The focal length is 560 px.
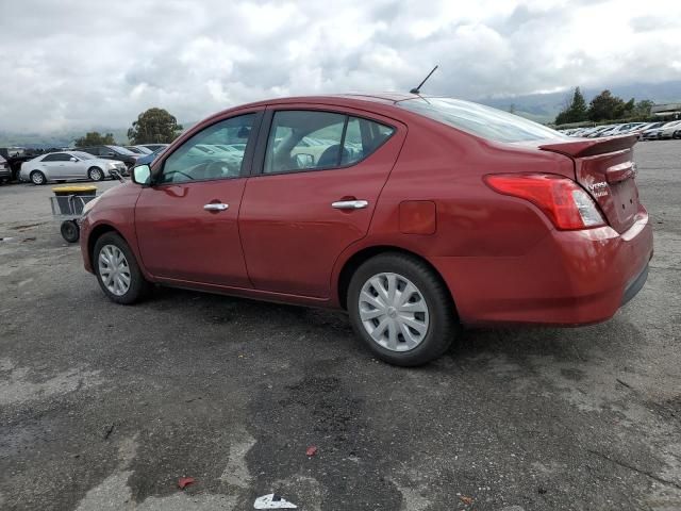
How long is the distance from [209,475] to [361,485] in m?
0.69

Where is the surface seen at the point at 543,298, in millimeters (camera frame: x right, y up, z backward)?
(1046, -222, -2885)

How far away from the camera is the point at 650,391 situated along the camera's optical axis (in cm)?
299

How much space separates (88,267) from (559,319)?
428 centimetres

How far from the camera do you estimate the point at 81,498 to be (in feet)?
7.88

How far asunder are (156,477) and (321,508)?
0.80m

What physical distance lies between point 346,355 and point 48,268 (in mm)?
4860

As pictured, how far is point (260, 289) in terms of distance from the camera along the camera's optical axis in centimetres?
399

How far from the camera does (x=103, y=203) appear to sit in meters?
5.02

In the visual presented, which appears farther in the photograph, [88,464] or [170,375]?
[170,375]

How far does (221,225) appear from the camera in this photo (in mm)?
4023

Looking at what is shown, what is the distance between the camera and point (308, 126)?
3744 millimetres

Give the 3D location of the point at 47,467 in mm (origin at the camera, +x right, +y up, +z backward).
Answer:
(-1390, -1006, -2650)

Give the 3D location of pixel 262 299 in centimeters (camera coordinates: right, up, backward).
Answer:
(-57, -32, -405)

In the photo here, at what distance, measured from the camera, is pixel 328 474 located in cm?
247

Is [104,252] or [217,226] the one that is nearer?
[217,226]

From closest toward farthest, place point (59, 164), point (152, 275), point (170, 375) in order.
point (170, 375)
point (152, 275)
point (59, 164)

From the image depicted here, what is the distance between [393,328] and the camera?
3.38 metres

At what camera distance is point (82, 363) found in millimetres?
3844

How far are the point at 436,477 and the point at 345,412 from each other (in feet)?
2.33

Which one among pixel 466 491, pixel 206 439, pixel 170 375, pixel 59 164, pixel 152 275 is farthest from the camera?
pixel 59 164

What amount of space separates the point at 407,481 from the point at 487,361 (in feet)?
4.27

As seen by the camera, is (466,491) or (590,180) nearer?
(466,491)
